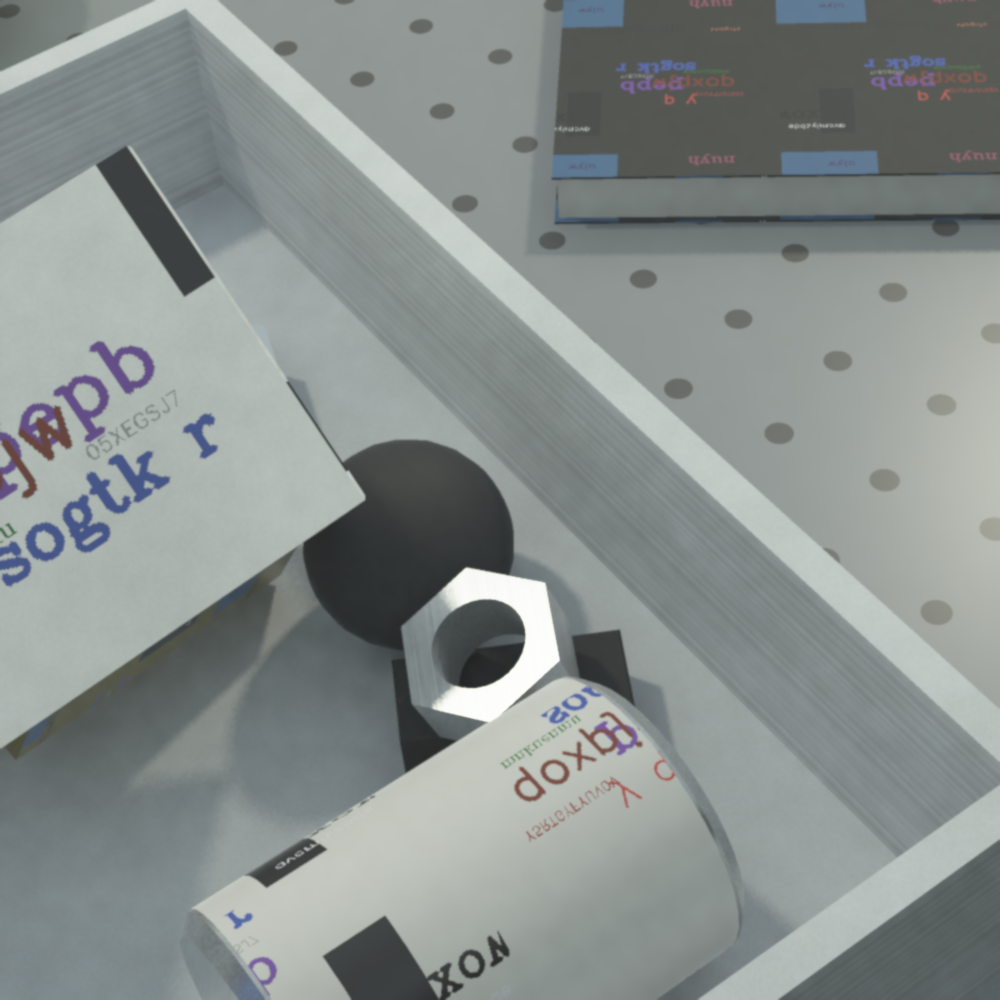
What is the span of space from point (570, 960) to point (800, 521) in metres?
0.193

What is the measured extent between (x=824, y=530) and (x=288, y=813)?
17.3cm

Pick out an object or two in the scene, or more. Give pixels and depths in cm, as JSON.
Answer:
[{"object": "nut", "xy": [469, 625], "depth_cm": 54.6}]

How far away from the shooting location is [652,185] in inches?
27.15

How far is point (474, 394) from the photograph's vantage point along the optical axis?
0.623 metres

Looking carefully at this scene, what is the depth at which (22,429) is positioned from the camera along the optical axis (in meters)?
0.485

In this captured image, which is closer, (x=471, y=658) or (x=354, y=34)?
(x=471, y=658)

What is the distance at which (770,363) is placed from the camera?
654mm

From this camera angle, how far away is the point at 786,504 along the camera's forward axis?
61.7 cm

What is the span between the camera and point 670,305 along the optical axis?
67.4cm

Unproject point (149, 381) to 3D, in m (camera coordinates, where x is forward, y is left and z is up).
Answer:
(0.493, 0.080, 0.027)

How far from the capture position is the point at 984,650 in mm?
579

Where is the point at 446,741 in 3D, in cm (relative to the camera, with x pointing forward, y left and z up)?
(54.7, 1.4, -6.2)

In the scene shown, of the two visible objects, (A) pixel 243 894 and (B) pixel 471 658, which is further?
(B) pixel 471 658

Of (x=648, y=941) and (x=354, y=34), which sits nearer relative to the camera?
(x=648, y=941)

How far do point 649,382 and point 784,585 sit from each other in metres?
0.152

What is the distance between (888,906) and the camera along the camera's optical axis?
0.446m

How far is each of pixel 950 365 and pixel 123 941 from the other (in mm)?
298
